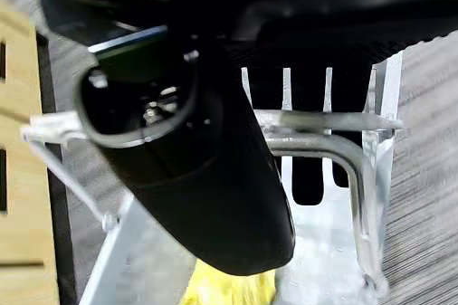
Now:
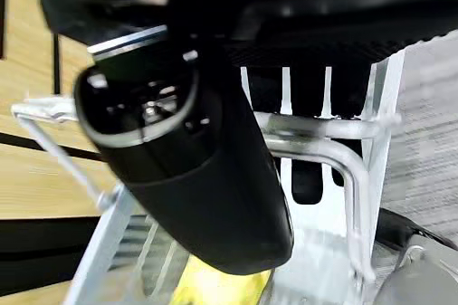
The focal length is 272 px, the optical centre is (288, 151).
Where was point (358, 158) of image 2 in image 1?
moved
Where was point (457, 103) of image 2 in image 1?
hidden
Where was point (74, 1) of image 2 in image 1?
on the gripper
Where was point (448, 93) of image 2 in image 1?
hidden
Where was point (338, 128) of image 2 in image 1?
moved
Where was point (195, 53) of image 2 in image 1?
on the gripper
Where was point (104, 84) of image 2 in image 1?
on the gripper
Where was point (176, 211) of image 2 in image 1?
on the gripper
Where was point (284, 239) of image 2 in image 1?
on the gripper
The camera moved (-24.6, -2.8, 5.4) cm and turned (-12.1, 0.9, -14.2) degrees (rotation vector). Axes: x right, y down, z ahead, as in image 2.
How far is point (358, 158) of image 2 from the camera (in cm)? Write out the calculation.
Match in image 1: it moved, so can't triangulate
Depth by eye ≈ 9.9 cm
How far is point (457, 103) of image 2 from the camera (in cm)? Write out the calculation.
Match in image 1: hidden, so can't triangulate
Depth by eye ≈ 60.7 cm
